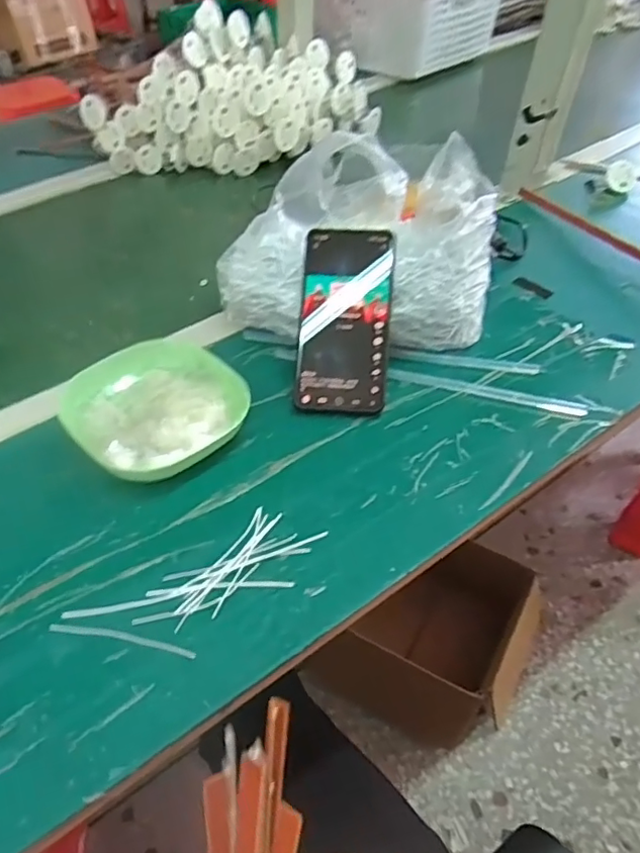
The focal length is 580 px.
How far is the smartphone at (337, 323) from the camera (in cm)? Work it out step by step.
Edges: (350, 229), (336, 413)
Actual span across the view ≈ 16.0 cm
Span in the image = √((350 - 336)² + (413 - 229)²) = 185 px
Distance = focal length · actual span / span in the image = 580 · 16.0 / 185 = 50.2 cm
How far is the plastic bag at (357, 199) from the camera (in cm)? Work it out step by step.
Edges: (220, 256), (492, 254)
Actual span across the view ≈ 26.3 cm
Span in the image = √((492 - 220)² + (256 - 254)²) = 272 px
Distance = focal length · actual span / span in the image = 580 · 26.3 / 272 = 56.1 cm
